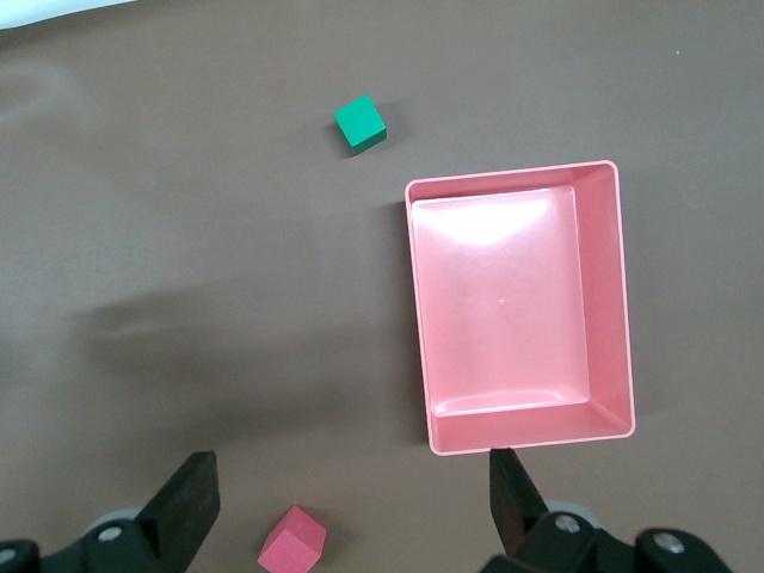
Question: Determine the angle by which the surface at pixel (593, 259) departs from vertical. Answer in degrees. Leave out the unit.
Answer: 5

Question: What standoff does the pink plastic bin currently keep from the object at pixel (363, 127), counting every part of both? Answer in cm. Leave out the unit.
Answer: 8

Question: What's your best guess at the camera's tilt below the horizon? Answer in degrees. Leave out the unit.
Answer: 86

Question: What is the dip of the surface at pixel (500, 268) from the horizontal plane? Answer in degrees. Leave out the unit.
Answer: 0

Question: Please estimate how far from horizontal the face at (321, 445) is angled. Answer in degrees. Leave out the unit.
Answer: 0

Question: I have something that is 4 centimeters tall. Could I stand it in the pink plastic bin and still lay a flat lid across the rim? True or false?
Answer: True

